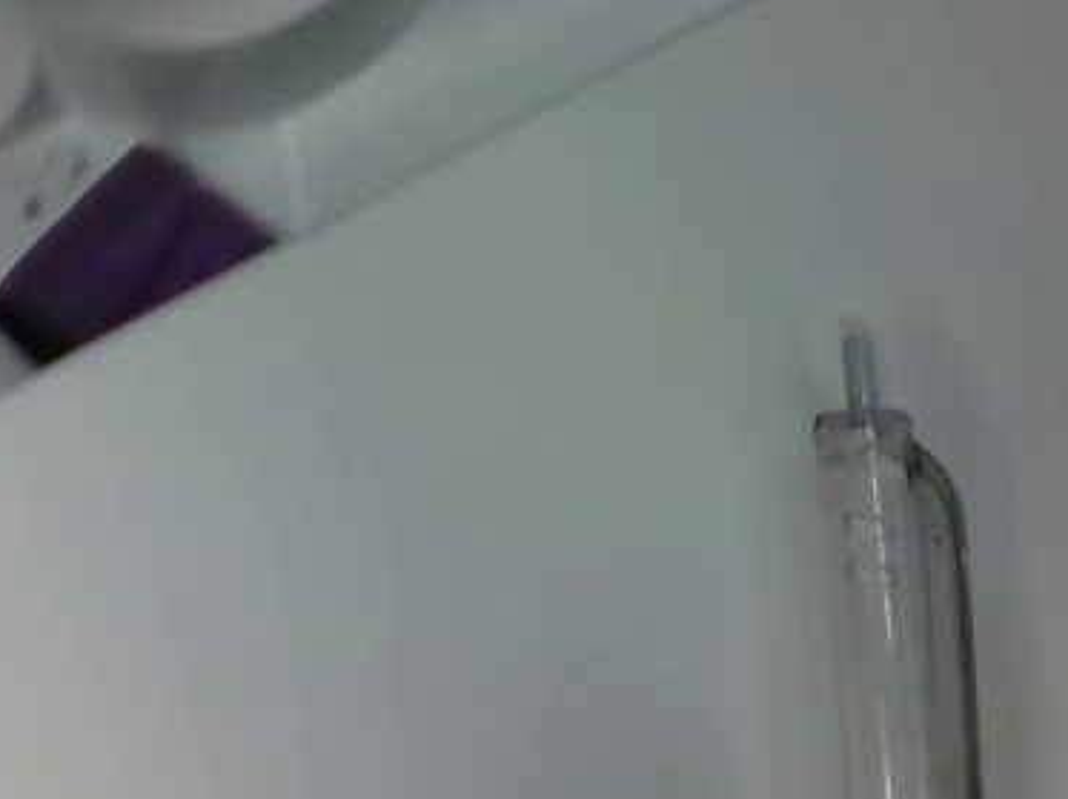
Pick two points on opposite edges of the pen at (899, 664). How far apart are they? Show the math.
Physical size ≈ 1.6 cm
Edges: (837, 670), (971, 659)
Size in the image = √((971 − 837)² + (670 − 659)²) = 134 px
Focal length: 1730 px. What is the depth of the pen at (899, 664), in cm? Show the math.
Depth = focal length × physical size / size in the image = 1730 × 1.6 / 134 = 20.7 cm
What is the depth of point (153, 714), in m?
0.208
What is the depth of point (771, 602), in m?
0.212
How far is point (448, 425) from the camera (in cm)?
21.7
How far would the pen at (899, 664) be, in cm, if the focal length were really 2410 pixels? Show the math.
Depth = focal length × physical size / size in the image = 2410 × 1.6 / 134 = 28.8 cm
